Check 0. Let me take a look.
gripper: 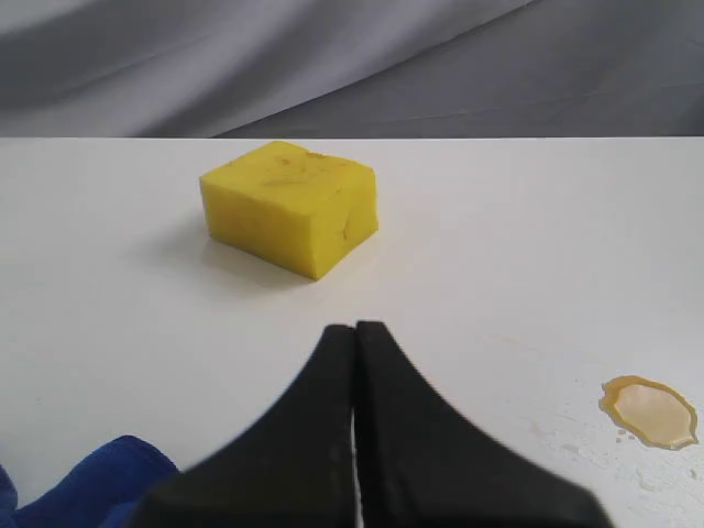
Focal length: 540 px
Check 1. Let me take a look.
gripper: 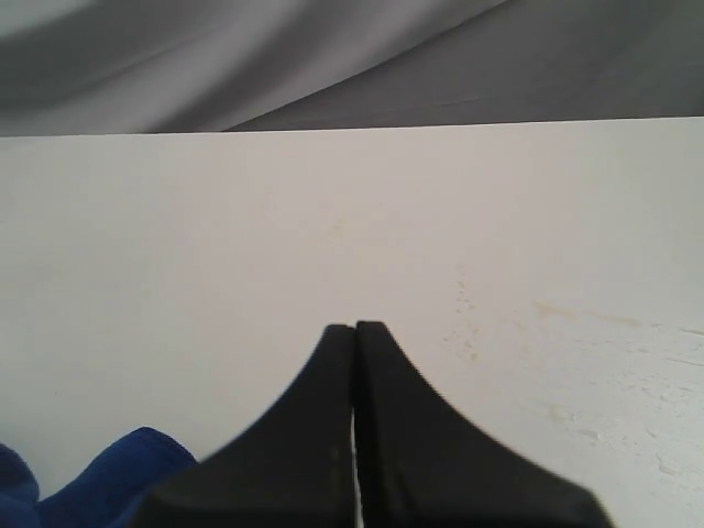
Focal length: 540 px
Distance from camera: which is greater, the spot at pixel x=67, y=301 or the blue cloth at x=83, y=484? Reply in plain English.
The spot at pixel x=67, y=301 is farther.

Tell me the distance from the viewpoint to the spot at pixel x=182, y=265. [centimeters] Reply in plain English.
45.8 cm, roughly.

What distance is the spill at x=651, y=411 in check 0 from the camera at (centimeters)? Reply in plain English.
32.4 cm, roughly.

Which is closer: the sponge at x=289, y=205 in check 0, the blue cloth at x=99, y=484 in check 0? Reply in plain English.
Going with the blue cloth.

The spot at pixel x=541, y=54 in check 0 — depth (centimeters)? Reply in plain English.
The camera is 110.8 cm from the spot at pixel x=541, y=54 in check 0.

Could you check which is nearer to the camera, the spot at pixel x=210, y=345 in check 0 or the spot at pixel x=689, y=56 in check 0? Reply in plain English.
The spot at pixel x=210, y=345 in check 0, by the look of it.

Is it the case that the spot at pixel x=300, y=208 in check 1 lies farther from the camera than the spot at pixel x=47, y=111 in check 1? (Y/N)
N

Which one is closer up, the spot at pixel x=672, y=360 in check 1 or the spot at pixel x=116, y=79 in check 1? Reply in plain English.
the spot at pixel x=672, y=360 in check 1

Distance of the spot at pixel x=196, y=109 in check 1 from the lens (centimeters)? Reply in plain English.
116.7 cm, roughly.

